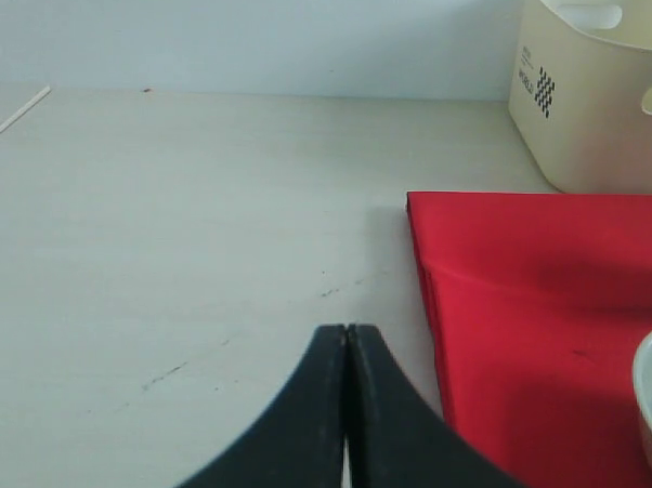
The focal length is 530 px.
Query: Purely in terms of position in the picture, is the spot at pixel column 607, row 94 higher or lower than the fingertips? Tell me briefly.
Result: The spot at pixel column 607, row 94 is higher in the picture.
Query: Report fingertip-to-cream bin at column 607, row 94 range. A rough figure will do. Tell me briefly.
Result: Distance is 403 millimetres.
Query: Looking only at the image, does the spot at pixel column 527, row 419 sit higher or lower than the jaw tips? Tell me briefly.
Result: The spot at pixel column 527, row 419 is lower in the image.
